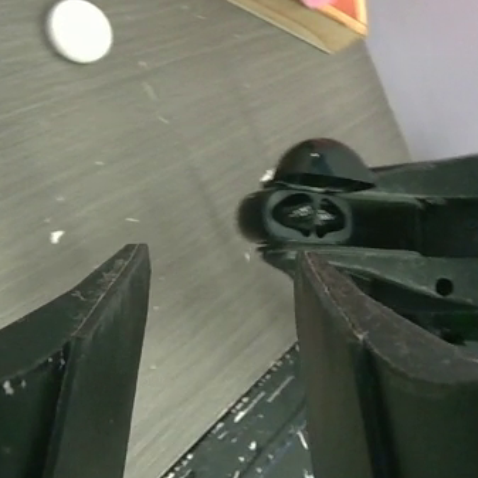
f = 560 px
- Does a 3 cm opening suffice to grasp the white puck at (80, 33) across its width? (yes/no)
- No.
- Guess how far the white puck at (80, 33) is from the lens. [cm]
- 41.8 cm.
